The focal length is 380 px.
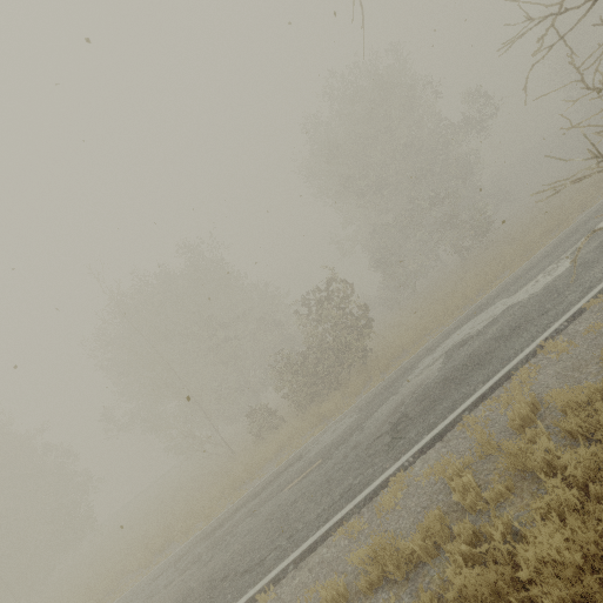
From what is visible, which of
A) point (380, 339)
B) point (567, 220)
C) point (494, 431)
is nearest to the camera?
point (494, 431)

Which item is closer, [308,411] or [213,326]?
[308,411]

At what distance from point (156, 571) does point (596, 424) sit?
14.7 metres

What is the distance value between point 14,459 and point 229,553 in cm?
2660

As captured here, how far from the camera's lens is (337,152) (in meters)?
29.4

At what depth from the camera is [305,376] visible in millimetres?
20049

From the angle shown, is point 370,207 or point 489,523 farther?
point 370,207

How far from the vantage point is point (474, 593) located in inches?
160

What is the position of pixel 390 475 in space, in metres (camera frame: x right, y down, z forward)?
(1.97, 3.81, 8.11)

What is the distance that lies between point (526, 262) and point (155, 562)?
67.8 ft

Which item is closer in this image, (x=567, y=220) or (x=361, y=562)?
(x=361, y=562)

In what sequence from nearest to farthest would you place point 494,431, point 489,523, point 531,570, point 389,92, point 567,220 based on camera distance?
point 531,570 → point 489,523 → point 494,431 → point 567,220 → point 389,92

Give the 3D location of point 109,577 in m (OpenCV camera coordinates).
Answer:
(-8.12, 11.76, 15.88)

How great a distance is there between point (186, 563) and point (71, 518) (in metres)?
21.7

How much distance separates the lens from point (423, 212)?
28587 millimetres

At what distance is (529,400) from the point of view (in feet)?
23.9

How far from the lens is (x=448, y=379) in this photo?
10489 millimetres

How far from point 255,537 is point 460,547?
22.1 ft

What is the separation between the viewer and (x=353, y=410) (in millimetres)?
14491
